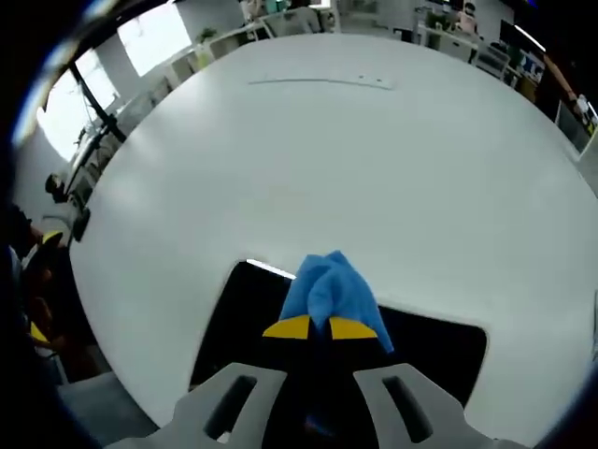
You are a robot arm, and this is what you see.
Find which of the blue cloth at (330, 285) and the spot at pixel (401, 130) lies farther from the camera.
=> spot at pixel (401, 130)
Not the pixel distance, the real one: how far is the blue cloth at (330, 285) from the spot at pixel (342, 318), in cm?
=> 2.2
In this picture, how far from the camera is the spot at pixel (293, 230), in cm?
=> 16.6
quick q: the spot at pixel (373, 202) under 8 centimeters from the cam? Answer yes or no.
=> No
